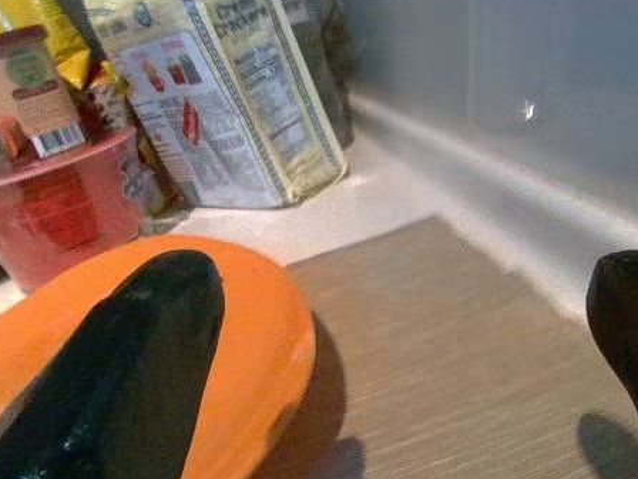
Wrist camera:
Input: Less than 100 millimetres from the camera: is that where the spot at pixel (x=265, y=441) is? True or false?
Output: False
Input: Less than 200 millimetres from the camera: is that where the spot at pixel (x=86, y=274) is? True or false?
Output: False
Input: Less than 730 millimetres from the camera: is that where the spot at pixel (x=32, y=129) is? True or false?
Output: True
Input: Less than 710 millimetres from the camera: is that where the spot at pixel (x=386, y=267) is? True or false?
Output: True
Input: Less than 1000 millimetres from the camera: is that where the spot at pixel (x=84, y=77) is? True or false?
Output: True
